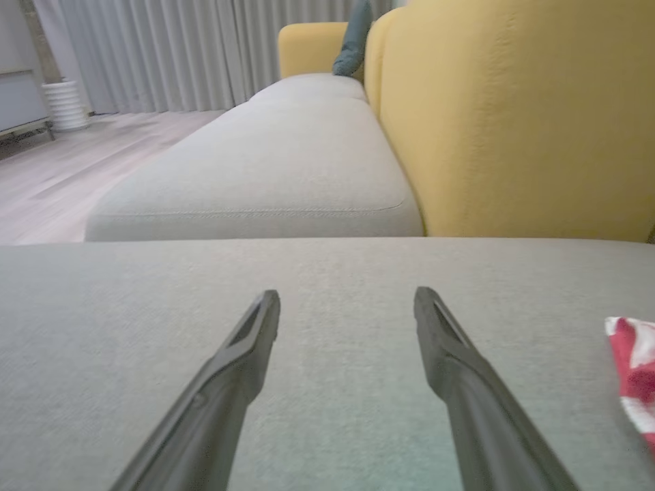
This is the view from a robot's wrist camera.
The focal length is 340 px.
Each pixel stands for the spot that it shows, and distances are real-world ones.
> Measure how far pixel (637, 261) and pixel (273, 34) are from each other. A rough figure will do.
3.6 m
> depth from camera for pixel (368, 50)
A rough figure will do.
1.9 m
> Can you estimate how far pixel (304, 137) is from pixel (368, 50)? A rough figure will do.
1.4 m
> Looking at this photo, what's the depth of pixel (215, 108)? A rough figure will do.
3.6 m
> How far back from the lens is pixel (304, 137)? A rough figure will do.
0.8 m
